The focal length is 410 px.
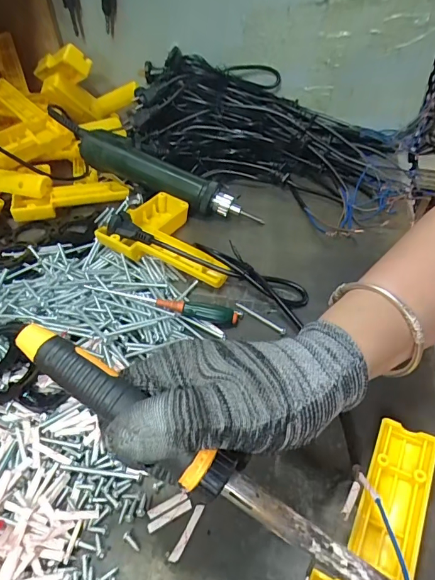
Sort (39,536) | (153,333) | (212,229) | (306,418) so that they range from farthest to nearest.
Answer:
(212,229)
(153,333)
(39,536)
(306,418)

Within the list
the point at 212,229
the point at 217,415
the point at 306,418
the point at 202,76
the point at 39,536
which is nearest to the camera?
the point at 217,415

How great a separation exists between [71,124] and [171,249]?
25.0cm

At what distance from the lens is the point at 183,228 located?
511mm

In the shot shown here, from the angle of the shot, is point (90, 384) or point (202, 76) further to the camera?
point (202, 76)

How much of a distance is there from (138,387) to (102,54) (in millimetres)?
655

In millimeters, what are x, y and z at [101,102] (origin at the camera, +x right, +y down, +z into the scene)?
(-197, -319, 691)

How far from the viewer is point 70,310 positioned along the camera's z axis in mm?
381

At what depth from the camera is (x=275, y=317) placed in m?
0.386

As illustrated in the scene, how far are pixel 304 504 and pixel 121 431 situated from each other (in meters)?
0.162

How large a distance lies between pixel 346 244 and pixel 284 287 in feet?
0.348

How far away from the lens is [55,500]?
27.0cm

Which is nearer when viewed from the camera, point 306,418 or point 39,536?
point 306,418

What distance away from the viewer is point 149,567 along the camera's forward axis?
0.242 metres

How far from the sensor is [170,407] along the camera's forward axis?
0.536 feet

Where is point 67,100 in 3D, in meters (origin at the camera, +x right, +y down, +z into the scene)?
(-0.247, -0.311, 0.670)

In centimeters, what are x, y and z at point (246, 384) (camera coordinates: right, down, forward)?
(1.3, 4.2, 18.2)

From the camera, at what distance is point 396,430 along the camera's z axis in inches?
10.30

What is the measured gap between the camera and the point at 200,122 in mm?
610

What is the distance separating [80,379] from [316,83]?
25.35 inches

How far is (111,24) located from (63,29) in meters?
0.084

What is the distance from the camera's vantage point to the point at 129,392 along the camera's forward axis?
0.190 m
